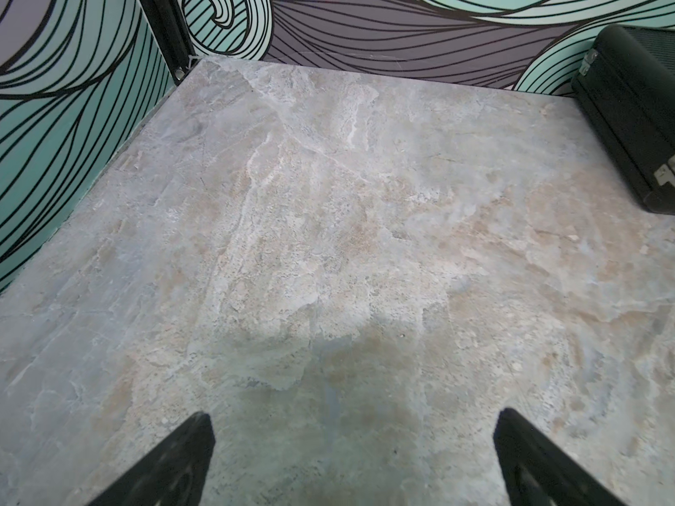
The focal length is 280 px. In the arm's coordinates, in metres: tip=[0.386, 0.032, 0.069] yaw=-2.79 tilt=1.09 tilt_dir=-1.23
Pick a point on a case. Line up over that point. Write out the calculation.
Case: pixel (664, 118)
Where the gripper would land: (351, 438)
Offset right in the picture ≈ 0.256 m
Offset up in the picture ≈ 0.210 m
Picture right, in the arm's axes = (cos(yaw), sin(yaw)) = (cos(-2.79), sin(-2.79)) = (-0.939, -0.344)
Picture up, in the arm's axes = (-sin(yaw), cos(yaw)) = (0.344, -0.939)
Move = offset right * picture right + offset up * picture up = 0.256 * (-0.939, -0.344) + 0.210 * (0.344, -0.939) = (-0.168, -0.285) m
Target = tip + move = (0.386, 0.032) + (-0.168, -0.285) = (0.218, -0.253) m
Length of the move = sqrt((-0.168)^2 + (-0.285)^2) = 0.331 m
Lined up already (within 0.02 m)? 0.331 >= 0.02, so no
